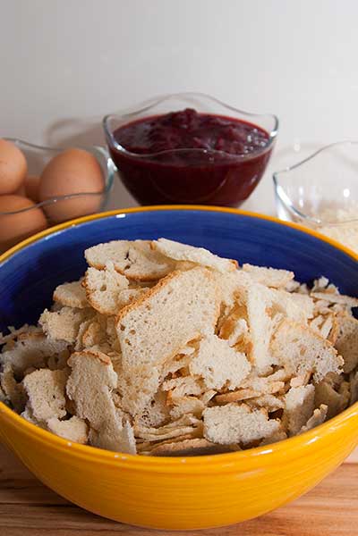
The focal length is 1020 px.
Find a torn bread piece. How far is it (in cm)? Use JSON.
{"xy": [163, 330], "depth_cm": 59.0}
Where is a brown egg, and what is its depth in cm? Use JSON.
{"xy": [72, 182], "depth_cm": 75.7}
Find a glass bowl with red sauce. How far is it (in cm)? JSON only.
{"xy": [191, 150], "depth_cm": 73.1}
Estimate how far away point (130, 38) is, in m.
0.818
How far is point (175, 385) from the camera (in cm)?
57.9
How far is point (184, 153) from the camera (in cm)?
73.4
